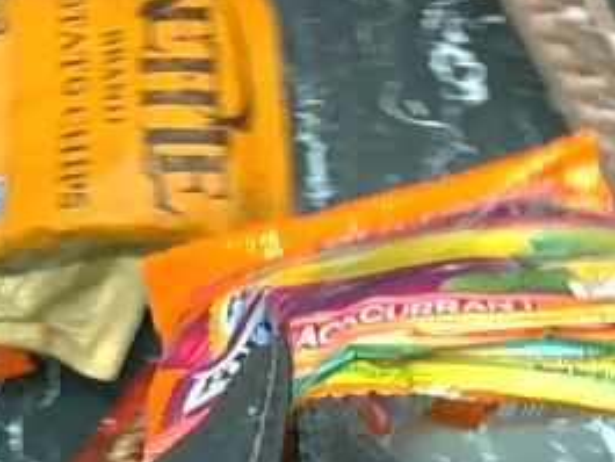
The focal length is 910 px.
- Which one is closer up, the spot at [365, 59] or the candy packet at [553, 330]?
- The candy packet at [553, 330].
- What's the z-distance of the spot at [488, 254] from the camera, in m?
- About 0.136 metres.
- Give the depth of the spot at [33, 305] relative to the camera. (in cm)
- About 45.0 centimetres.
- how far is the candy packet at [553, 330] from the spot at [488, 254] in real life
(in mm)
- About 17 millimetres.
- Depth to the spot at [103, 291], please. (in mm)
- About 450 millimetres.
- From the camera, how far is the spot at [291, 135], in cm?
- About 53.9 centimetres.
